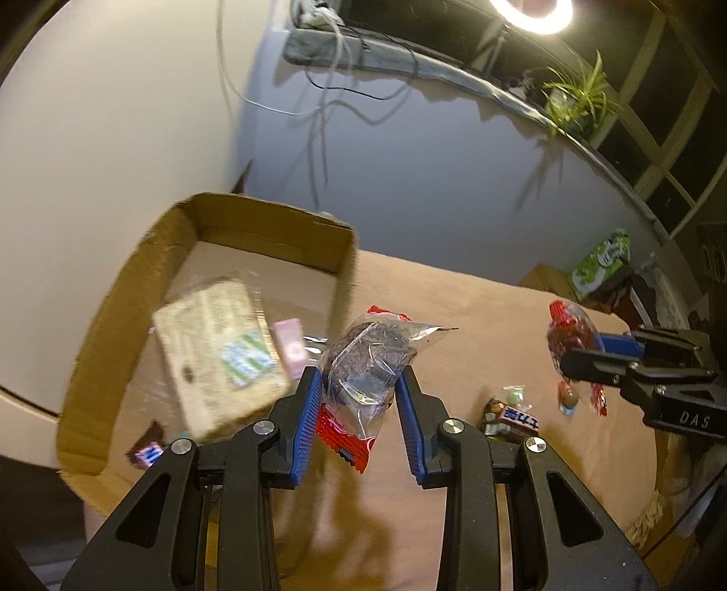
Operator: Point (383, 478): less than 0.3 metres from camera?
Robot: yes
Operator: Which of point (185, 173) or point (491, 92) is the shorter distance from the camera? Tell me briefly.
Robot: Checking point (185, 173) against point (491, 92), the one with less depth is point (185, 173).
Operator: What is the distance between the camera and point (579, 391)? Tell me briefly.
Robot: Measured from the camera, point (579, 391) is 0.273 metres away.
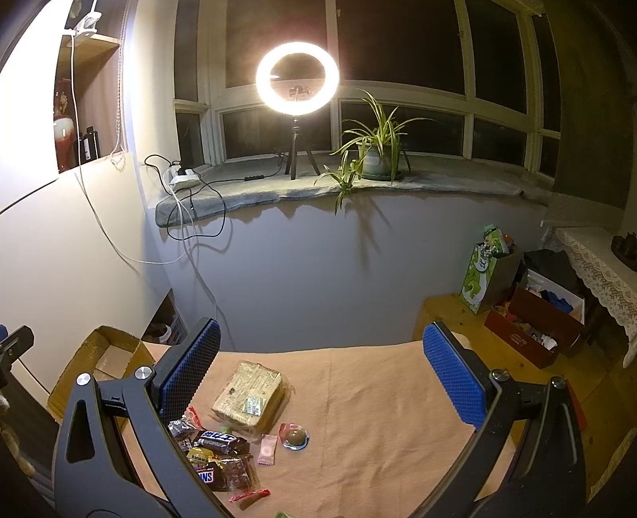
Operator: Point (276, 142): less than 2 metres from camera?
Robot: yes
Operator: Which of point (205, 145) or point (264, 445) is the shorter distance from the camera? Tell me briefly.
Robot: Checking point (205, 145) against point (264, 445), the one with less depth is point (264, 445).
Operator: What is the distance between the camera and point (405, 414)? Tell me briefly.
Robot: Measured from the camera, point (405, 414) is 0.289 metres away.
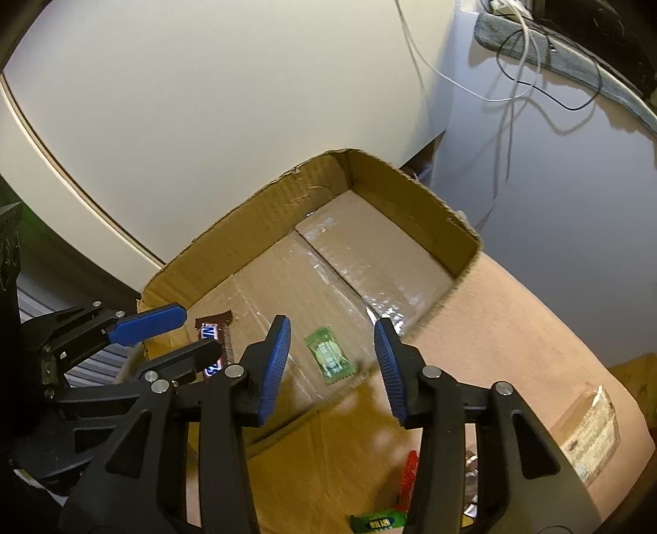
Operator: Point (504, 229): less than 0.36 metres from camera?
Robot: no
Operator: Which of point (170, 93) or point (244, 81) is the shorter distance from the camera? Tell me briefly.
Robot: Checking point (170, 93) against point (244, 81), the one with less depth is point (170, 93).
Operator: What is the distance between the camera and point (436, 69)? Tell me briefly.
Robot: Measured from the camera, point (436, 69) is 0.346 metres away.
